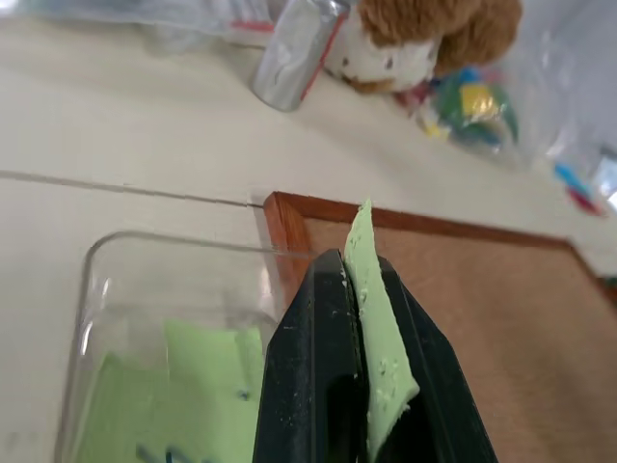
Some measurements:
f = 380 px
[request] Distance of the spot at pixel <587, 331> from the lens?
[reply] 33.6 cm
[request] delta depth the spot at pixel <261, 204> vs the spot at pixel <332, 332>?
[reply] 17.9 cm
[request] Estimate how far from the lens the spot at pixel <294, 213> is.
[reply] 24.2 cm
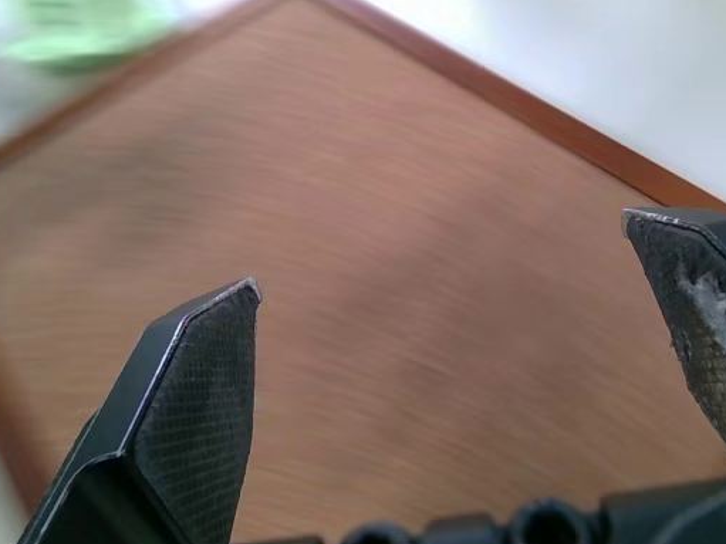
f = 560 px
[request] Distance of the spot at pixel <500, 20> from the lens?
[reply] 34.2 cm
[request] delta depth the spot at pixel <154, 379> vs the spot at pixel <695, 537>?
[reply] 2.6 cm
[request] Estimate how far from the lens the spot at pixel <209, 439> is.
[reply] 7.9 cm
